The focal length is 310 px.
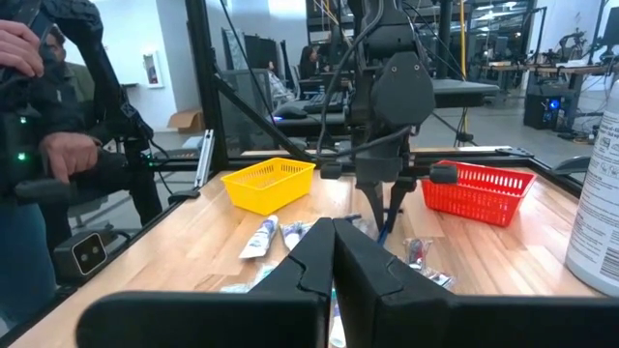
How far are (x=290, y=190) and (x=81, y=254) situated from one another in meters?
0.322

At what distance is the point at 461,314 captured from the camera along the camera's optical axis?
0.035 m

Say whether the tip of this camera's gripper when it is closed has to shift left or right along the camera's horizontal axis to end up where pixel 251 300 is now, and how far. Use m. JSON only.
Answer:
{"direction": "left", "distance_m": 0.017}

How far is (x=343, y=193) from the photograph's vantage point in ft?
2.022

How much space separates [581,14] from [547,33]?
12.98 inches

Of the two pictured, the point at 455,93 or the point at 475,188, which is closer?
the point at 475,188

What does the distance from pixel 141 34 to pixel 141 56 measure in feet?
1.007

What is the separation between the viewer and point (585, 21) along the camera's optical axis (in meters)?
3.572

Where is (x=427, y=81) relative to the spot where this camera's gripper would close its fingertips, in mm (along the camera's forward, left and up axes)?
(222, -117, 119)

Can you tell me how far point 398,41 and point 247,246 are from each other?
1.097ft

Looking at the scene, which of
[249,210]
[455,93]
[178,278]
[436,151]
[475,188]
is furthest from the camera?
[455,93]

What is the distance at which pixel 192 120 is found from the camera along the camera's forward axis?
204.69 inches

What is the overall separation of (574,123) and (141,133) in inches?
200.00

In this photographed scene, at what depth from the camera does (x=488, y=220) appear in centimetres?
47.1

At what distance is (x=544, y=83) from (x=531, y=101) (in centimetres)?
25.7

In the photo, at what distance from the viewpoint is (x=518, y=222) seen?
18.61 inches

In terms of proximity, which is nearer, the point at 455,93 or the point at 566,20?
the point at 455,93

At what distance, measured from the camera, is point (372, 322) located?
0.205 feet

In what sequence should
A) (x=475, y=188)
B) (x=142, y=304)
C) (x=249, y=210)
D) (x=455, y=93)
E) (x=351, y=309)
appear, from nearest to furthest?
(x=142, y=304)
(x=351, y=309)
(x=475, y=188)
(x=249, y=210)
(x=455, y=93)

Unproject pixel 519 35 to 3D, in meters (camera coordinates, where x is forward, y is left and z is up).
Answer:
(3.800, -2.602, 1.735)

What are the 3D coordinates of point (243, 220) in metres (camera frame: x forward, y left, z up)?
(0.535, 0.110, -0.076)

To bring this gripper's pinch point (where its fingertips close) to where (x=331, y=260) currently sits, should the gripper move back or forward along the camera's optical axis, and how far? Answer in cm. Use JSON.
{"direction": "back", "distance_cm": 3.6}

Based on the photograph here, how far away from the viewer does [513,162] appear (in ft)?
2.296

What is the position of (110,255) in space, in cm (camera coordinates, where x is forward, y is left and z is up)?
(43.8, 27.8, -11.2)

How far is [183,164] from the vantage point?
2.681 ft

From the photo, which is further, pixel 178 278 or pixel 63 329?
pixel 178 278

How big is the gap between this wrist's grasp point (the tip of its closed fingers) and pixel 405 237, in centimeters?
37.6
